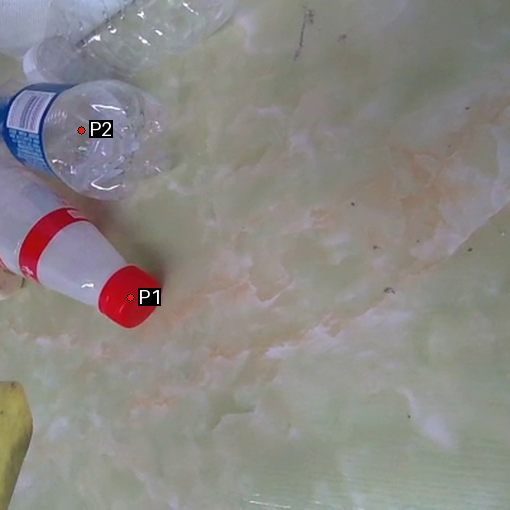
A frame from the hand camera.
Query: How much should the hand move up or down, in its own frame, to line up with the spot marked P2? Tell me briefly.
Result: Offset is 0.003m up.
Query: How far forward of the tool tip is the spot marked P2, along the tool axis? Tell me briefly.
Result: Around 0.174m forward.
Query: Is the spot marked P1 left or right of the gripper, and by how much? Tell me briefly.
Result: Probably 0.070m to the left.
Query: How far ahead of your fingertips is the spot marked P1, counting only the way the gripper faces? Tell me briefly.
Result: About 0.144m, forward only.
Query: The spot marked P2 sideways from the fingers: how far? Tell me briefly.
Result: My estimate is 0.094m to the left.
